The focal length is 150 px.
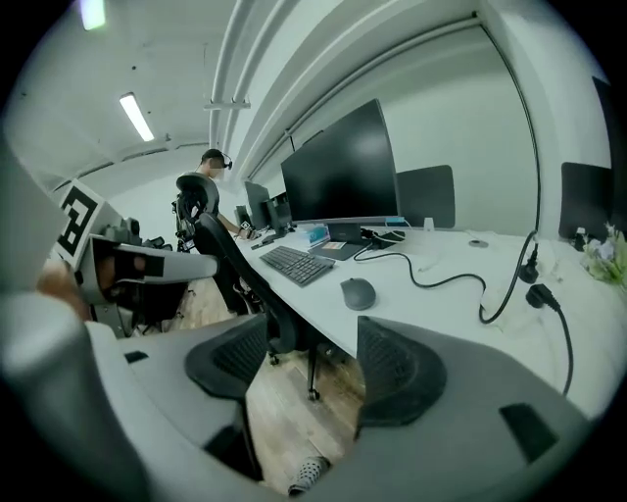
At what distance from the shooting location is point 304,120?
1.13m

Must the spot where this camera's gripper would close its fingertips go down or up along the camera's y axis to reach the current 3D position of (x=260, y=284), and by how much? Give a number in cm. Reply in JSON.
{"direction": "down", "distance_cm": 6.8}

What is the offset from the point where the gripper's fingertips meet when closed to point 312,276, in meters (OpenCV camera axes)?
(0.005, 0.032, 0.296)

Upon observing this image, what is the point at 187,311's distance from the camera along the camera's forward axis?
1.70 meters

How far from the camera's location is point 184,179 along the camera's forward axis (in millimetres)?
357

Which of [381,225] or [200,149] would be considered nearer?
[381,225]

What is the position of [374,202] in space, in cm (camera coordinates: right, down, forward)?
(16.9, -11.9, 37.8)

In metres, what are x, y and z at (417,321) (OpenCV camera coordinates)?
(0.173, 0.124, 0.199)

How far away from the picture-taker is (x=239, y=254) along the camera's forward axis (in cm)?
36.8

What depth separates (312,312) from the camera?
0.29 meters

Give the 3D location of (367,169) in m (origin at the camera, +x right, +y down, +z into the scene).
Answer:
(0.148, -0.207, 0.359)

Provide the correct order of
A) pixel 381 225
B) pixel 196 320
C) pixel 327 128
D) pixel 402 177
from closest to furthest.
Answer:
pixel 327 128 → pixel 402 177 → pixel 381 225 → pixel 196 320

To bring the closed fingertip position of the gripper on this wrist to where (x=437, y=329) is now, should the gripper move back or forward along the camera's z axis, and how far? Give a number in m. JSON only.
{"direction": "forward", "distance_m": 0.063}

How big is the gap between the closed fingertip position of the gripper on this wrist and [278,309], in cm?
44.4

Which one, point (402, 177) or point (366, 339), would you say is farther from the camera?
point (402, 177)

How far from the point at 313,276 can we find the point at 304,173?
0.42 meters

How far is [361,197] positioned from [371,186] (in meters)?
0.05

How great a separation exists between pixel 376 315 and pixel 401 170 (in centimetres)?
85.9

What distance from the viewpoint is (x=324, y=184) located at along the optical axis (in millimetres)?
506

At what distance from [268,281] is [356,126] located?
0.54 m

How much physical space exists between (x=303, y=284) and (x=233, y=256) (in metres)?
0.20

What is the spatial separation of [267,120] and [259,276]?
1694 mm

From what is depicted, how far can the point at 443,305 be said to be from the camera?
20.3cm

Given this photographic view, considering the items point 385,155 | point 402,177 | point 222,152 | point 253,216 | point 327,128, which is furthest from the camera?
point 222,152

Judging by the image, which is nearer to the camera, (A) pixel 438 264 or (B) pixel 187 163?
(A) pixel 438 264

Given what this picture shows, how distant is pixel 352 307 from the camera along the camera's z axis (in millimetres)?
271

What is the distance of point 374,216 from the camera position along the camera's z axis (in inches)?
15.45
